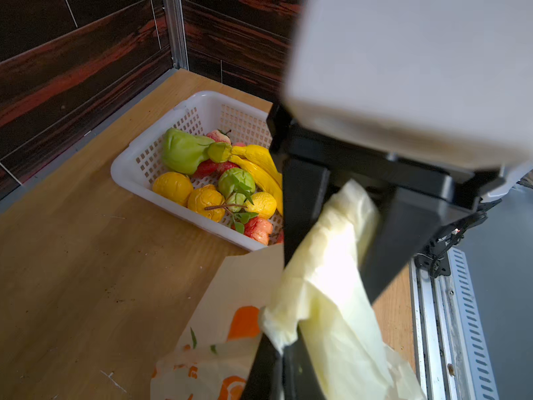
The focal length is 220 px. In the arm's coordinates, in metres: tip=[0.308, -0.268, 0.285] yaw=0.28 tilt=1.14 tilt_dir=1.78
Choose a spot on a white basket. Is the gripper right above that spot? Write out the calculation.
White basket: at (123, 170)
Spot straight below the gripper: (279, 333)
Offset right in the image ≈ -0.201 m
Offset up in the image ≈ 0.221 m
Image right, in the arm's axes = (cos(yaw), sin(yaw)) = (cos(0.28), sin(0.28)) = (0.961, 0.276)
Image up, in the arm's axes = (-sin(yaw), cos(yaw)) = (-0.276, 0.961)
Move = offset right · image right + offset up · image up = -0.201 · (0.961, 0.276) + 0.221 · (-0.276, 0.961) = (-0.254, 0.157) m
Target = tip + move = (0.308, -0.268) + (-0.254, 0.157) = (0.054, -0.111) m
Length of the move = √((-0.254)² + 0.157²) = 0.299 m
Lined up (within 0.02 m)? 0.299 ≥ 0.02, so no
